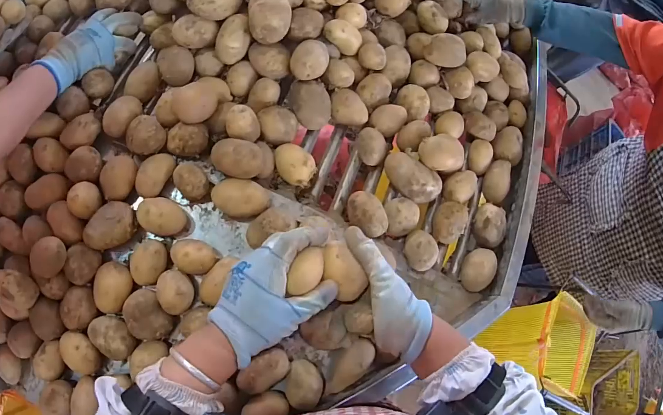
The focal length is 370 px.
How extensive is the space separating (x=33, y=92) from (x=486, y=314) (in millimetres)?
646

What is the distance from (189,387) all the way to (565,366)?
79.2 cm

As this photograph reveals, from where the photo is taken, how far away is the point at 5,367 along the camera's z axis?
1.067 feet

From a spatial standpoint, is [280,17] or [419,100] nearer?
[280,17]

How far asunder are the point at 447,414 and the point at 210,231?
0.357 metres

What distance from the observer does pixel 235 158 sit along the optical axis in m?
0.428

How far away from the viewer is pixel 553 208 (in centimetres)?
89.9

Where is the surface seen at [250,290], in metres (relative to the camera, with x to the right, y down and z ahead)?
(-0.069, 0.071, 0.310)

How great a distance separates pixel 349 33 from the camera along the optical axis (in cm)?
49.7

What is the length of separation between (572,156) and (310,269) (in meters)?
1.433

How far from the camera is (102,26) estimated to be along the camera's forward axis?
0.416 m

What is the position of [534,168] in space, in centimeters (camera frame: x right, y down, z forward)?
(34.3, -7.1, 55.5)

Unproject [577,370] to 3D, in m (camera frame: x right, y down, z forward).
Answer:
(0.596, 0.342, 0.667)

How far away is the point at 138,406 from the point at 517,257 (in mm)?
516

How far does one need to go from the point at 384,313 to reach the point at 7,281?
0.434 m

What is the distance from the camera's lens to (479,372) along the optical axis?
0.967ft

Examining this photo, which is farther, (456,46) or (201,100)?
(456,46)

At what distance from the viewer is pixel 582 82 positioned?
2.048 metres

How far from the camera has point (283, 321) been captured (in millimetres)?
312

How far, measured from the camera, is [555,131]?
2.814 ft
